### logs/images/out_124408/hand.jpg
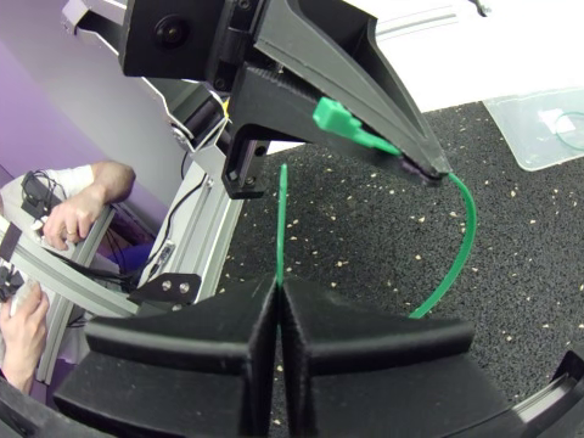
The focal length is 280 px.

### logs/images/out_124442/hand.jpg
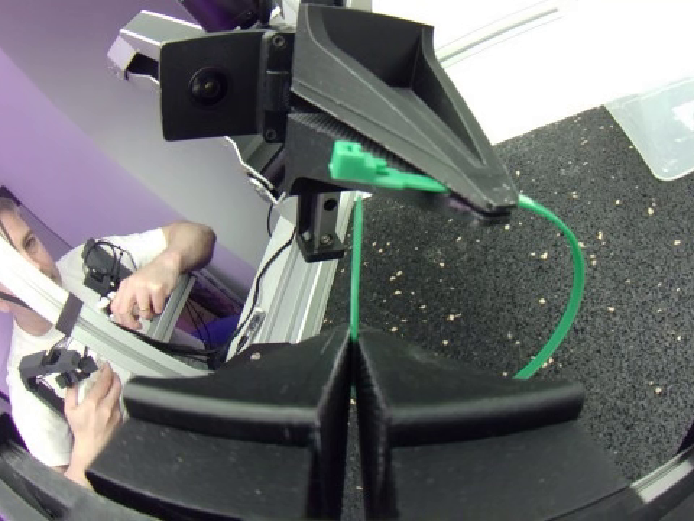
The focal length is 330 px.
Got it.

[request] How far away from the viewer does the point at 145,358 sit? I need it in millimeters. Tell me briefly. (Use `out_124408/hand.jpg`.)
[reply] 36 mm, roughly.
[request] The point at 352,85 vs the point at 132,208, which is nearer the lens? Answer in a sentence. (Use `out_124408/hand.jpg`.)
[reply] It looks like the point at 352,85 is nearer.
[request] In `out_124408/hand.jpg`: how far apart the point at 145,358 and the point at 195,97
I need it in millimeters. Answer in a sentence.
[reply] It's about 354 mm.
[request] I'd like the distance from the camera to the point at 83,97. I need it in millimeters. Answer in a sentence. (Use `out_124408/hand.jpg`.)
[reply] I'd estimate 1021 mm.
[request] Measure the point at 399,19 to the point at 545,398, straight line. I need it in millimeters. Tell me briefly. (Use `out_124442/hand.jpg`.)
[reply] Around 114 mm.
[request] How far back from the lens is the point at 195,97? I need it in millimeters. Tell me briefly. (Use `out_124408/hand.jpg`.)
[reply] Depth: 323 mm.
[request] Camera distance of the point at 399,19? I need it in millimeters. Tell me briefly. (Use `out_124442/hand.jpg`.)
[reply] About 88 mm from the camera.
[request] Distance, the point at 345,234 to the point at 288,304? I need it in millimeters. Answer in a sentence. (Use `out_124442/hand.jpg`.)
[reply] That's roughly 122 mm.
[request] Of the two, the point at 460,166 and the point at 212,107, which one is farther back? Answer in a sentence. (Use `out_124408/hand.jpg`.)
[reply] The point at 212,107 is the farther one.
